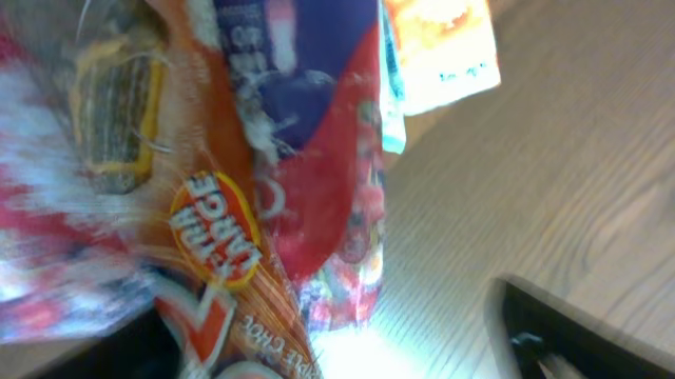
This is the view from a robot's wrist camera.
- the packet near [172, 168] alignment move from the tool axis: 0.038 meters left, 0.042 meters up
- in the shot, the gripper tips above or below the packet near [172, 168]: below
